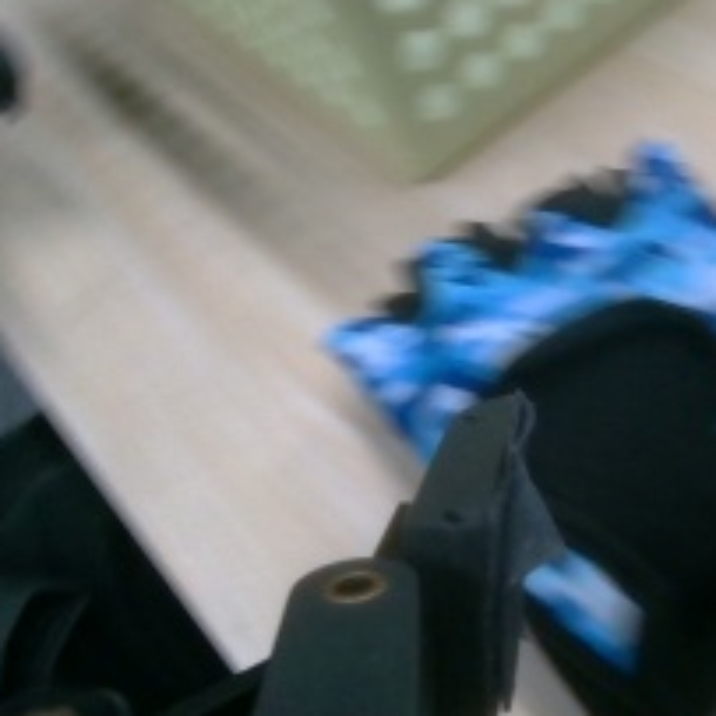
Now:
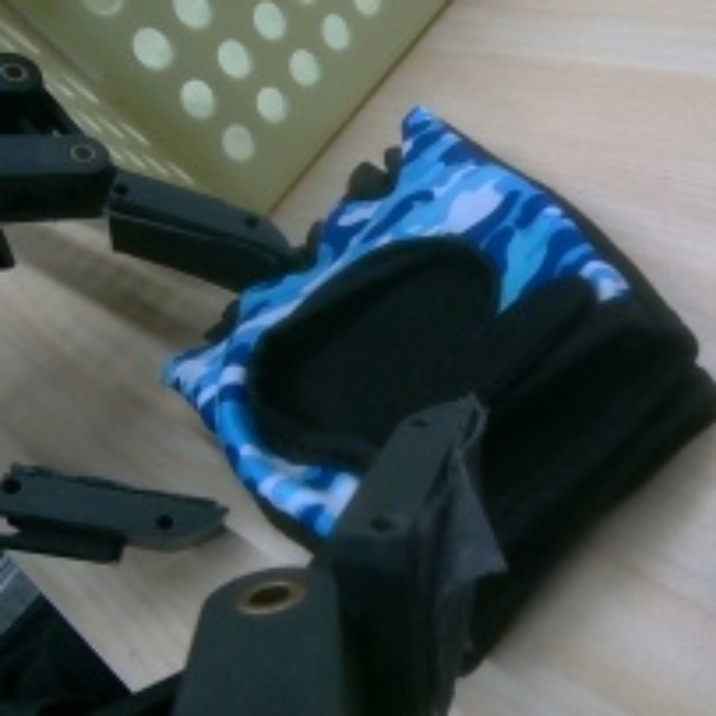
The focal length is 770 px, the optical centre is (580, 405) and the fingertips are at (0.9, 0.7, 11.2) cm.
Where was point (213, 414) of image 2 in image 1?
[410, 418]
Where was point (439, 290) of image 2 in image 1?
[668, 361]
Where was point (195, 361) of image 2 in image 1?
[371, 340]
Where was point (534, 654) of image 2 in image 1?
out of view
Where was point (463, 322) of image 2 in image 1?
[696, 409]
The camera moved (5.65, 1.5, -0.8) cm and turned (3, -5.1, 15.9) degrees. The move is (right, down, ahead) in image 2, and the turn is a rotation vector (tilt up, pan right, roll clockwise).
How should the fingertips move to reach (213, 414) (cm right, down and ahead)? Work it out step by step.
In image 1: (410, 418)
Lens distortion: small
Corrected for the turn = (410, 418) rotated by (-3, 5.1, -15.9) degrees = (495, 494)
Shift in x = 495 - 213 = 282 px
Pixels from centre = 495 - 580 = -85 px
Depth = (focal length * move right - pixels from centre * move ahead) / shift = (770 * 5.65 - (-85) * (-0.8)) / 282 = (4350.5 - 68) / 282 = 4282.5 / 282 = 15.2 cm
Right of the camera = (x - centre x) * depth / focal length = (213 - 580) * 15.2 / 770 = -7.2 cm
Down from the camera = (y - centre y) * depth / focal length = (414 - 405) * 15.2 / 770 = 0.2 cm
From the fingertips = (right, down, depth) - fingertips = (-7.2, 0.2, 15.2) - (0.9, 0.7, 11.2) = (-8.1, -0.5, 4.0) cm
Is that point where the fingertips would close? no
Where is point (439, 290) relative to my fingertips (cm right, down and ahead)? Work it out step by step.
In image 1: (668, 361)
Lens distortion: small
Corrected for the turn = (668, 361) rotated by (-3, 5.1, -15.9) degrees = (727, 368)
Shift in x = 727 - 439 = 288 px
Pixels from centre = 727 - 580 = 147 px
Depth = (focal length * move right - pixels from centre * move ahead) / shift = (770 * 5.65 - 147 * (-0.8)) / 288 = (4350.5 - (-117.6)) / 288 = 4468.1 / 288 = 15.5 cm
Right of the camera = (x - centre x) * depth / focal length = (439 - 580) * 15.5 / 770 = -2.8 cm
Down from the camera = (y - centre y) * depth / focal length = (290 - 405) * 15.5 / 770 = -2.3 cm
From the fingertips = (right, down, depth) - fingertips = (-2.8, -2.3, 15.5) - (0.9, 0.7, 11.2) = (-3.7, -3.0, 4.3) cm
Is that point where the fingertips would close? no
